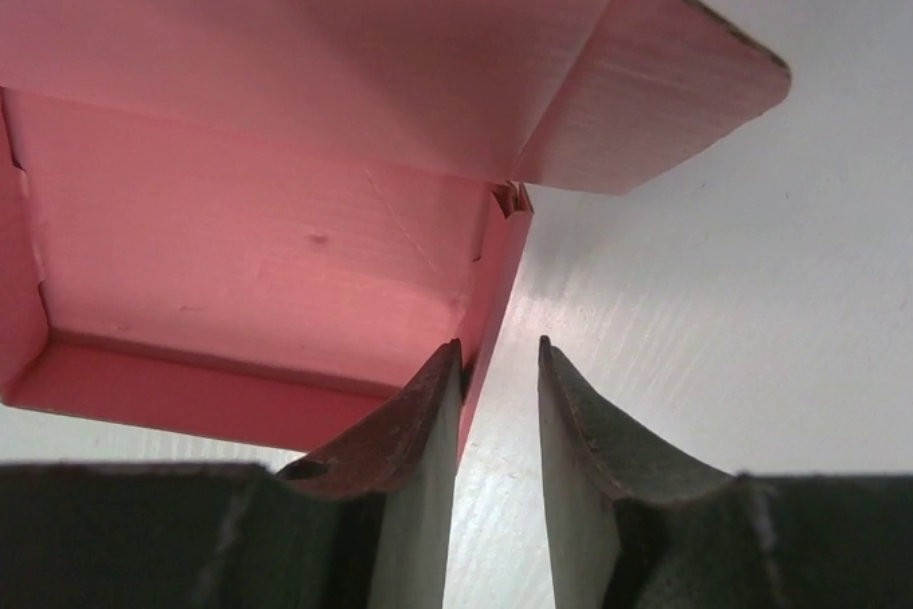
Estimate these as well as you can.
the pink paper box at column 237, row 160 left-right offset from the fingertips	Left by 6.3 cm.
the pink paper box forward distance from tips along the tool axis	3.0 cm.
